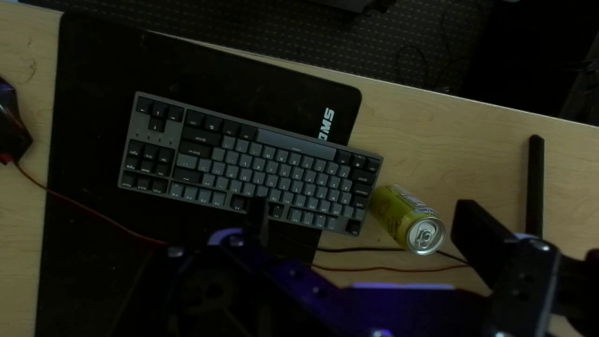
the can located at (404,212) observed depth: 18.3 inches
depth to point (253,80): 19.1 inches
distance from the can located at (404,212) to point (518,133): 10.6 inches
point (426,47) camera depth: 52.7 inches
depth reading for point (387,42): 51.6 inches
